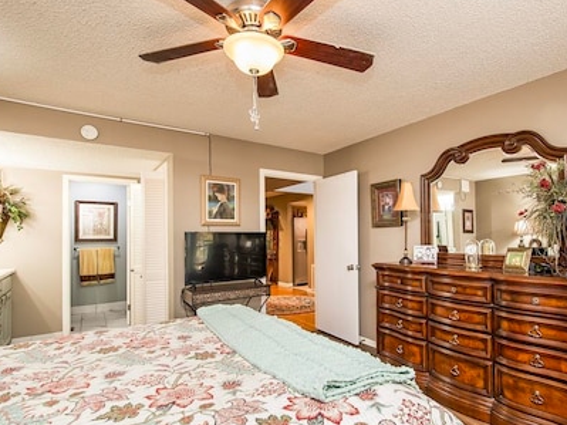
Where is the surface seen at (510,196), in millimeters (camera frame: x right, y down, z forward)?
(1813, -117, 2535)

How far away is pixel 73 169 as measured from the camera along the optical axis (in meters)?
4.94

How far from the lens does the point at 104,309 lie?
5.49 m

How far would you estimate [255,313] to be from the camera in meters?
2.10

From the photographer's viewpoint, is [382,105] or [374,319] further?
[374,319]

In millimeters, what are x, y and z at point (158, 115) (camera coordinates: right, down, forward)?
(-1131, -872, 3477)

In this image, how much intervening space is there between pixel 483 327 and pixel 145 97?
315 centimetres

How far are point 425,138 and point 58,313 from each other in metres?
4.97

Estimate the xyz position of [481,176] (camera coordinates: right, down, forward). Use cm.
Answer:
(172, -30, 281)

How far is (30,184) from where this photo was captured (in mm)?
4777

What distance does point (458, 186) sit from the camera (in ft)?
9.85

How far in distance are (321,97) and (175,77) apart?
1.11 metres

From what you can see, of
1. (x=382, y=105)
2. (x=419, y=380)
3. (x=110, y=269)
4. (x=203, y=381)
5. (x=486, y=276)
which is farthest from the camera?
(x=110, y=269)

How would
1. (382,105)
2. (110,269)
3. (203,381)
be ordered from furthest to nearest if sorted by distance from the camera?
(110,269) → (382,105) → (203,381)

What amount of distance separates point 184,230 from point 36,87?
1.65 meters

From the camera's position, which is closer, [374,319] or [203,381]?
[203,381]

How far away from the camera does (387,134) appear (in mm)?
3809

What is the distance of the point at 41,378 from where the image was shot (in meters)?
1.35

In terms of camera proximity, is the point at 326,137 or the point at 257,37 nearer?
the point at 257,37

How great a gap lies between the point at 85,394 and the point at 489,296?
2.31 metres

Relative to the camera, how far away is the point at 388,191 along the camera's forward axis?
3.70 m

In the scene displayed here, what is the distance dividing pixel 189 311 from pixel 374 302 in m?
2.03

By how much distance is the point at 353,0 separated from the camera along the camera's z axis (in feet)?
5.78
